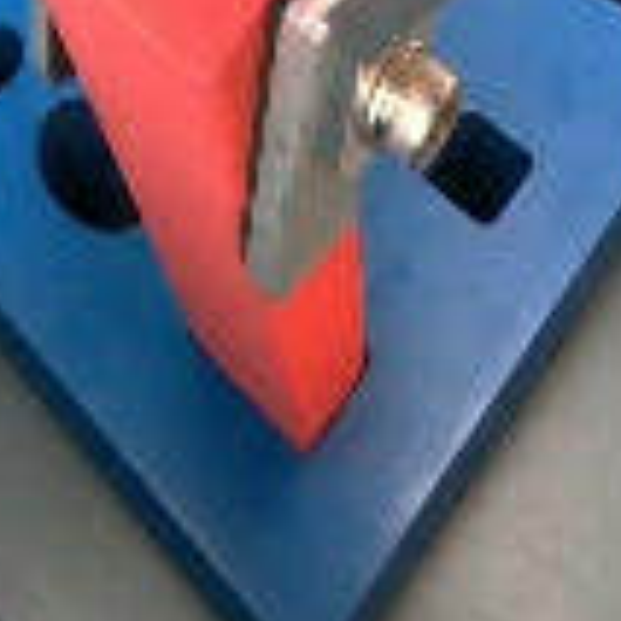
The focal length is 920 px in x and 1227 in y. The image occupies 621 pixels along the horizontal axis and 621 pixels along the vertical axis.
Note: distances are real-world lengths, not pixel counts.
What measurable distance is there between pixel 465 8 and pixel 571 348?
0.085 meters

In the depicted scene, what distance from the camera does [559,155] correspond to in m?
0.271

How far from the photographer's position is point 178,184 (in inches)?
5.78

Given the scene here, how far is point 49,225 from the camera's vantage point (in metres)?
0.263

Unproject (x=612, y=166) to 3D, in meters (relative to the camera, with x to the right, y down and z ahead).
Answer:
(0.080, -0.029, 0.270)

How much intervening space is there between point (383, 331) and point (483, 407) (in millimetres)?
29

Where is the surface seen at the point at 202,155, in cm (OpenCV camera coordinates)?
(-1.5, -1.6, 12.8)

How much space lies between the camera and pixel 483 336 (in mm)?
251

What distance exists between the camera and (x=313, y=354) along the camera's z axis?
19.4 cm

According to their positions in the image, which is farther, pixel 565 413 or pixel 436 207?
pixel 565 413

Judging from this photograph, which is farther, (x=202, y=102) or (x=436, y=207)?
(x=436, y=207)

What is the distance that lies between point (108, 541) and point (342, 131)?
0.183m

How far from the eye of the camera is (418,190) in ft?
0.878

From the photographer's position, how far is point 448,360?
248mm

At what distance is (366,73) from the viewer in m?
0.116

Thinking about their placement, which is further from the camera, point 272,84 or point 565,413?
point 565,413

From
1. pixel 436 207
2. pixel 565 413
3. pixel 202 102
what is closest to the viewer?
pixel 202 102

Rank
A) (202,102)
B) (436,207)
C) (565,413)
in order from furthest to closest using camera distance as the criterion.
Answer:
(565,413) → (436,207) → (202,102)

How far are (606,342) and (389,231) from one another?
84 mm

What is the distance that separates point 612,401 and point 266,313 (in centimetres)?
16.5

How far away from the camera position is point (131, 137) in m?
0.148

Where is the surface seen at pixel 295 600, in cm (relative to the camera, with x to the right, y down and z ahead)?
(-0.4, 5.2, 22.4)

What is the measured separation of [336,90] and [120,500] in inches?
7.48
